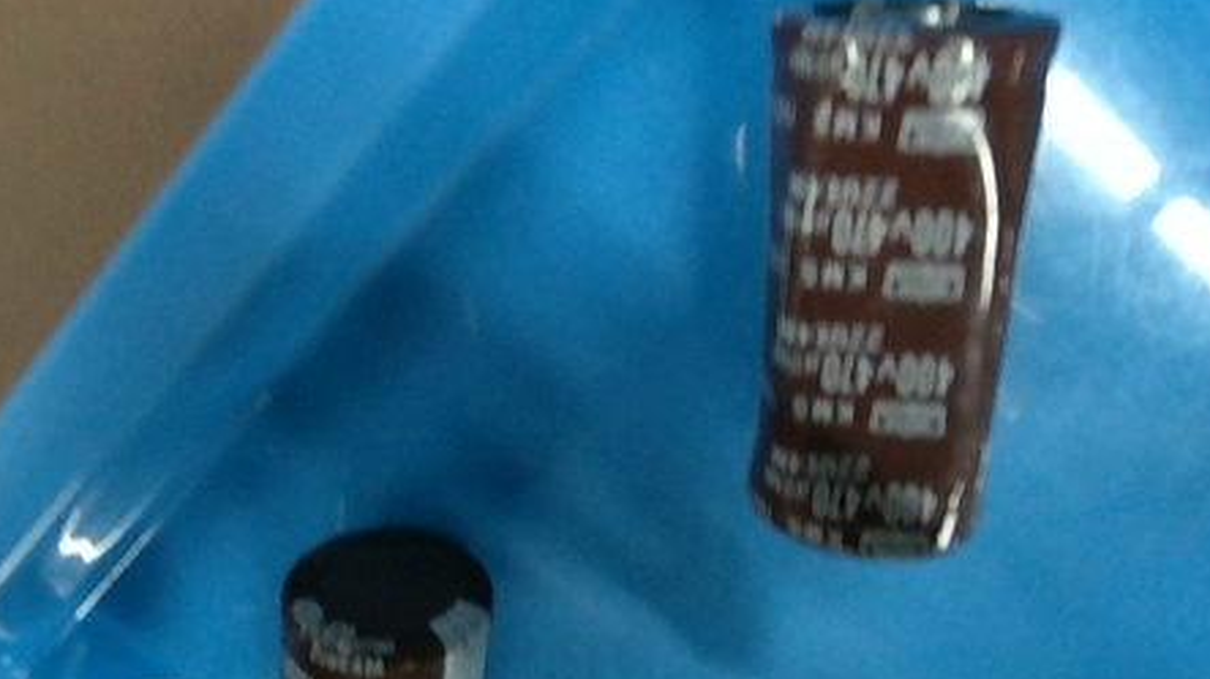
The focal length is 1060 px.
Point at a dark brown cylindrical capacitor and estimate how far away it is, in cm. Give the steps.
Position in the image: (903, 96)
Endpoints: (771, 268), (1010, 280)
Size in the image = sqrt((1010 - 771)^2 + (280 - 268)^2) = 239 px
Real size: about 2.5 cm
Distance from the camera = focal length * real size / size in the image = 1060 * 2.5 / 239 = 11.1 cm
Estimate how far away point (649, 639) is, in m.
0.167
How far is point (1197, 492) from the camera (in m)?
0.149
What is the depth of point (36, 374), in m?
0.119
